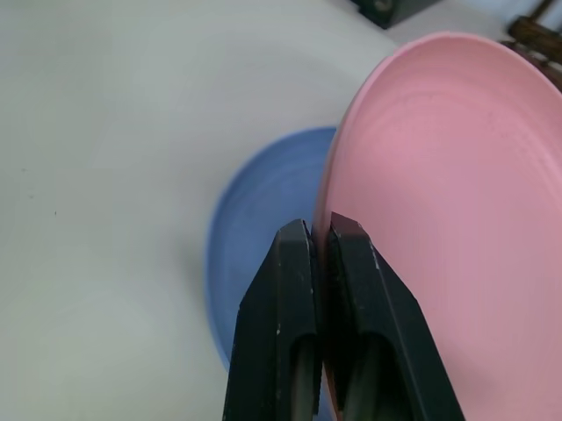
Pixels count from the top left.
Under 0.3 m from the camera, the blue plate @ x=264, y=228? Yes or no?
Yes.

For the surface at x=102, y=330 and the surface at x=302, y=278, how much farther from the camera is the first?
About 0.090 m.

Of the surface at x=220, y=271 and the surface at x=409, y=116, is the latter farther from the camera? Yes or no?
No.

what is distance of the surface at x=418, y=134 to the camera
The surface at x=418, y=134 sits about 0.145 m away.

What's the 3D distance the blue plate @ x=264, y=228 to the surface at x=102, y=330?
~0.094 m

How much is the distance from the surface at x=418, y=134 to the surface at x=316, y=232?
Looks like 0.085 m.

Now determine: the surface at x=316, y=232 or the surface at x=471, y=139, which is farther from the camera?
It would be the surface at x=471, y=139.

From the surface at x=471, y=139, how far is the surface at x=302, y=278?
Estimated: 0.138 m.

